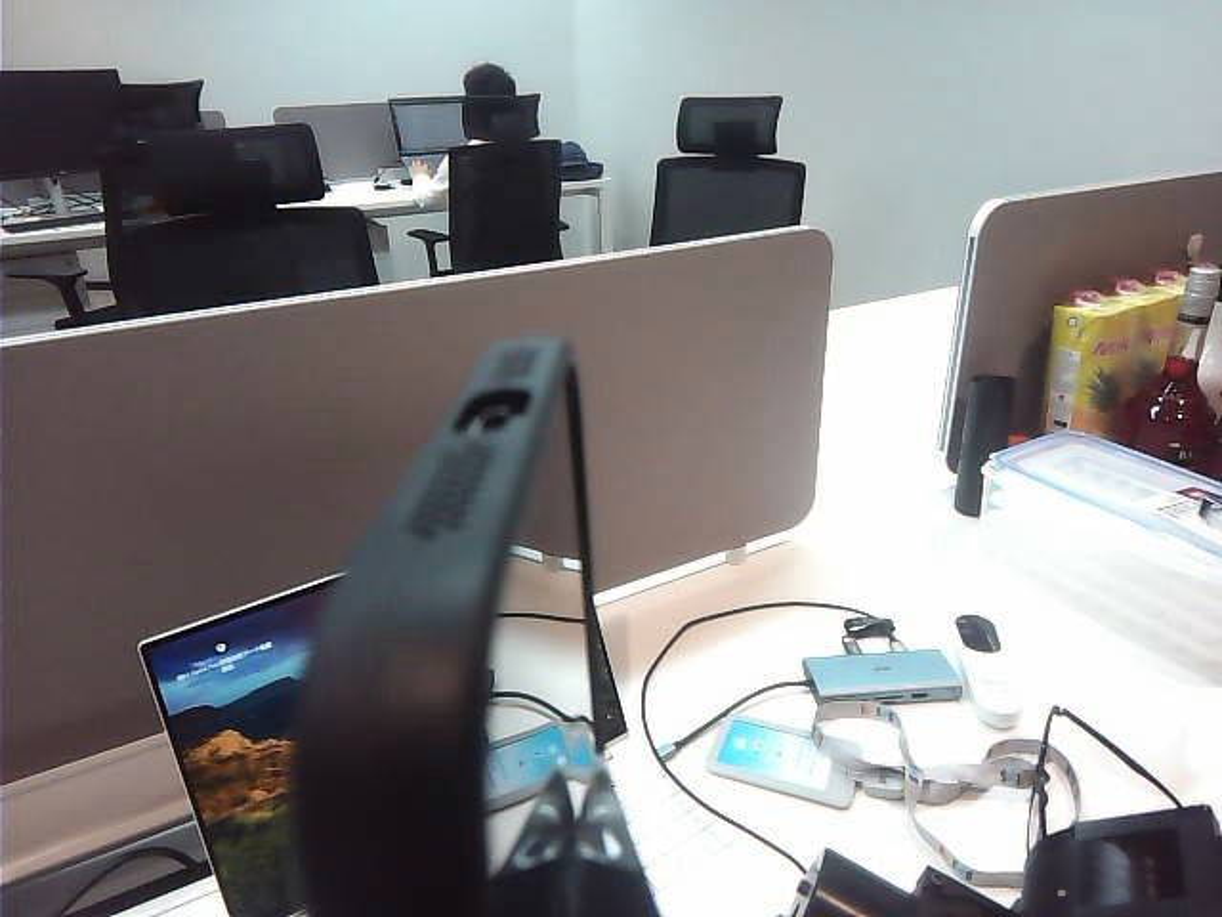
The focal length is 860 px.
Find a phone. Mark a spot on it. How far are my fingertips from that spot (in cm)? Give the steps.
Where the fingertips would meet: at (542, 808), depth ≈ 9.5 cm
Phone: at (770, 755), depth ≈ 67.3 cm
Ahead = object depth - fingertip depth = 67.3 - 9.5 = 57.8 cm
Right of the fingertips ≈ 12.0 cm
Down from the fingertips ≈ 19.1 cm
Straight-line distance = √(ahead² + right² + down²) = √(57.8² + 12.0² + 19.1²) = 62.0 cm
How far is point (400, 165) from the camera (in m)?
4.26
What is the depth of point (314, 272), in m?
1.95
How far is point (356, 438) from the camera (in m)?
0.68
